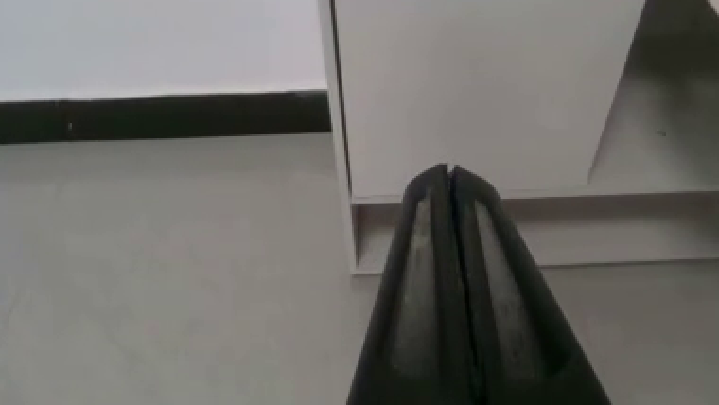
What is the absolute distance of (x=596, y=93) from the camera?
1.704 ft

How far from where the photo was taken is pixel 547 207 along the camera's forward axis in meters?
0.74

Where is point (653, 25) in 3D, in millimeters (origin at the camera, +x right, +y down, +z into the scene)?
(362, -218, 735)

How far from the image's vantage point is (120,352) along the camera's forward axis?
676 millimetres

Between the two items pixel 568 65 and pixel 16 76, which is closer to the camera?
pixel 568 65

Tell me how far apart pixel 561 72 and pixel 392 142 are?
158mm

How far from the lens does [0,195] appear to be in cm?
81.3

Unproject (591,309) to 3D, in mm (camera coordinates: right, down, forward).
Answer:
(264, 122, 685)

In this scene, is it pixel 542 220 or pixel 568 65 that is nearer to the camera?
pixel 568 65

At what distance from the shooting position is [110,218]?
2.573ft

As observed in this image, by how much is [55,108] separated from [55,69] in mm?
57

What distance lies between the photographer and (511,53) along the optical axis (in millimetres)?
491

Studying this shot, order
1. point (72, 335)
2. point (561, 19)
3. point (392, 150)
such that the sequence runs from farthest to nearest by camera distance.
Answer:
point (72, 335), point (392, 150), point (561, 19)

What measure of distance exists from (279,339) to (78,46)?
436 mm

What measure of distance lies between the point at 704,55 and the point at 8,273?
86.6cm

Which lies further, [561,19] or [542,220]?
[542,220]

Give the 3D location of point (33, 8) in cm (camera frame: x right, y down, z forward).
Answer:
(-38.0, -22.6, 73.8)

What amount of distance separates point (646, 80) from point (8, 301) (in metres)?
0.78

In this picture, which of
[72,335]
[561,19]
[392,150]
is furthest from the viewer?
[72,335]

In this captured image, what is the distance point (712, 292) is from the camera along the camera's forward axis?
0.69 m

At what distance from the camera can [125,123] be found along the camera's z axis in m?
0.85

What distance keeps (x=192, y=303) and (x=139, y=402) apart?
11.9 cm

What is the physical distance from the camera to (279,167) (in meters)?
0.82
